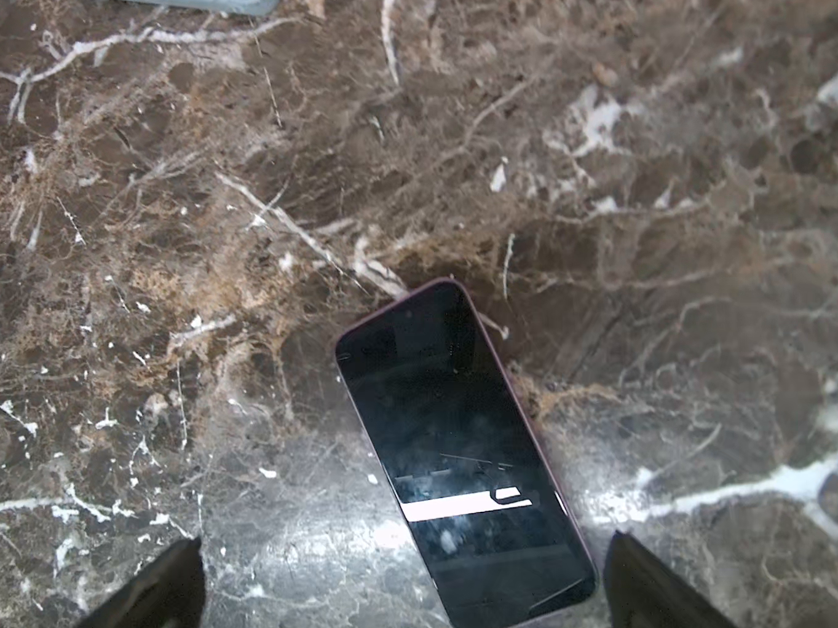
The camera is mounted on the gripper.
<question>So is the phone near (497, 538) left of the fingers, or right of them?</question>
<answer>right</answer>
<question>Along the line the hand is pointing, how far ahead of the fingertips does the phone near (497, 538) lie?</question>
<answer>6.3 cm</answer>
